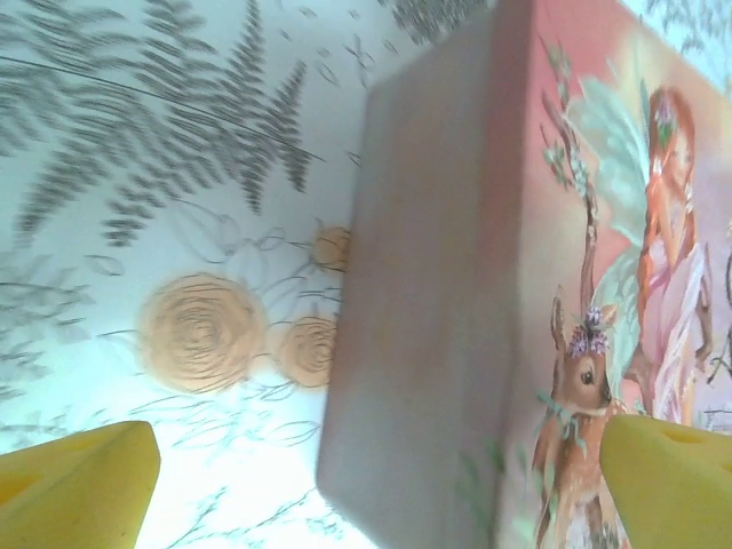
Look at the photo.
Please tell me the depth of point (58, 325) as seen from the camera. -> ~12.5 centimeters
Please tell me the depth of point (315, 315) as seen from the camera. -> ~16.8 centimeters
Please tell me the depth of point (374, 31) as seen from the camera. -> ~18.6 centimeters
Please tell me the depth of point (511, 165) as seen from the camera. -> ~10.7 centimeters
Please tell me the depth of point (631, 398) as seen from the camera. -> ~12.7 centimeters
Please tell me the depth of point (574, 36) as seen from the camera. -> ~11.7 centimeters
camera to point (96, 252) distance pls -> ~13.0 centimeters
